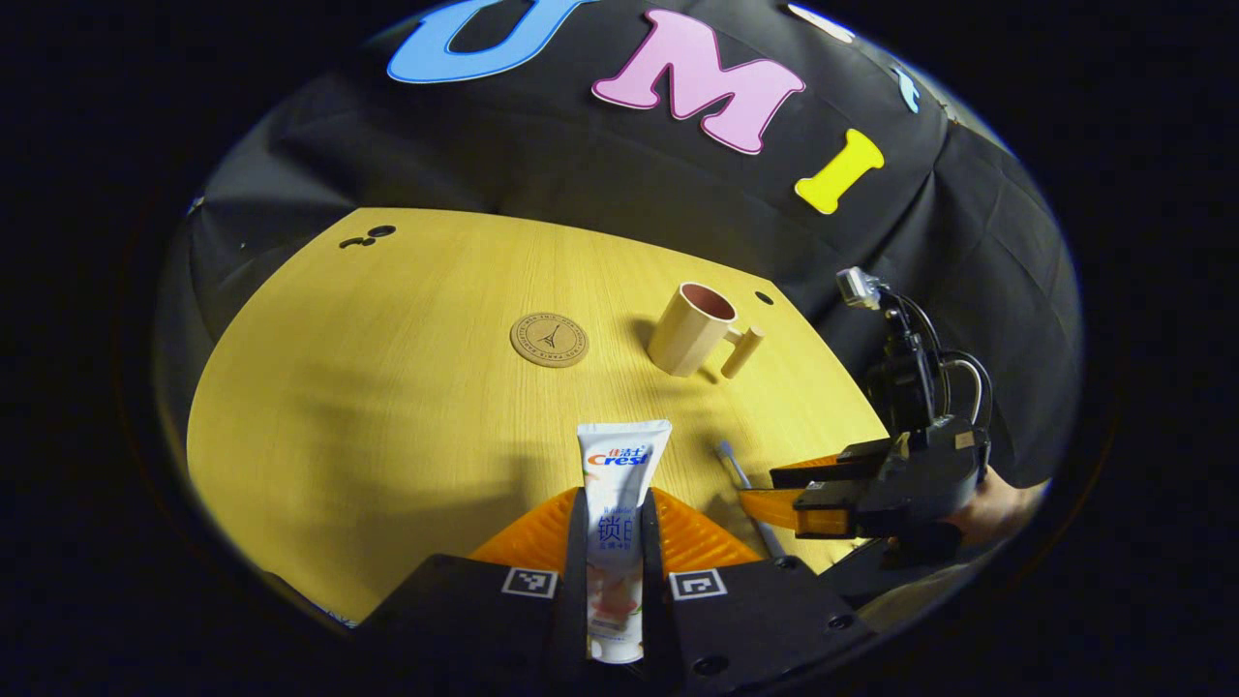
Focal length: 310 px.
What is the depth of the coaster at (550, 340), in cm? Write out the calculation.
Real size ≈ 9.3 cm
Opposite edges: (510, 340), (589, 340)
Size in pixels = 589 - 510 = 79 px
Distance = focal length × real size / size in pixels = 310 × 9.3 / 79 = 36.5 cm
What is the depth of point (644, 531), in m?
0.101
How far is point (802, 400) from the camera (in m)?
0.445
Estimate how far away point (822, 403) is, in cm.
46.0
